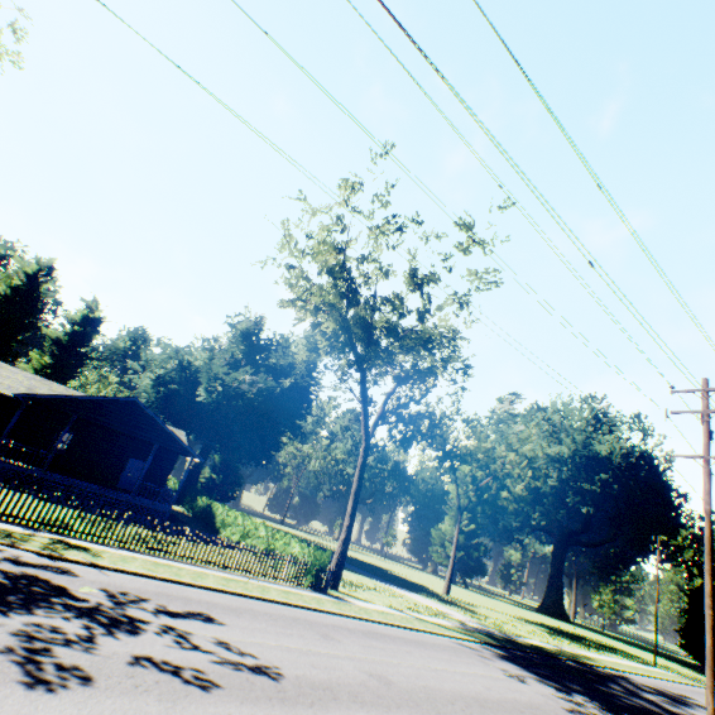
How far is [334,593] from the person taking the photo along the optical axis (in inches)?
817

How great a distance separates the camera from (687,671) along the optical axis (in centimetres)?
4575

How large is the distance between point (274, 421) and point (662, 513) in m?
58.4

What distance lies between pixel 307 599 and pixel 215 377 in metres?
26.7

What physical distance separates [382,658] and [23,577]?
32.2ft

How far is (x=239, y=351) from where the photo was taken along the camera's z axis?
151ft

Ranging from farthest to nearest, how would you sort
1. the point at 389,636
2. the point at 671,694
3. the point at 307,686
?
the point at 671,694, the point at 389,636, the point at 307,686

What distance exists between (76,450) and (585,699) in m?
31.9

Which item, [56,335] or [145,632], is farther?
[56,335]

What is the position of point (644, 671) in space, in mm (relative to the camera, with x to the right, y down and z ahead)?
(22123, 24292, 30532)

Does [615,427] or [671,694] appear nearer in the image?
[671,694]

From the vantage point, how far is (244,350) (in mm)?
47548

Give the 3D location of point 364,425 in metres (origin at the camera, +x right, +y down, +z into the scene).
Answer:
(0.42, 4.34, 25.27)

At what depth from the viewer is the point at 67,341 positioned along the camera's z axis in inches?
2348

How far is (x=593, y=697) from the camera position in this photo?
16.1m

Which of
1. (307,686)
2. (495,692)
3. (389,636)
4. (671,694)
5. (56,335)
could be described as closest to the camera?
(307,686)

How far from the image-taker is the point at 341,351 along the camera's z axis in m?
26.7

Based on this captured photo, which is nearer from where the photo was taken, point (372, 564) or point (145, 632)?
point (145, 632)

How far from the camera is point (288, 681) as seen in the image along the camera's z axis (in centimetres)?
821

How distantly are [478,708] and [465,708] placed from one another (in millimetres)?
584

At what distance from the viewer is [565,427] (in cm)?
6255

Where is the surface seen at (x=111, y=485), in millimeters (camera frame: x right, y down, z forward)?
(-17689, 9328, 28675)

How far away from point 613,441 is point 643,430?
35.9 ft
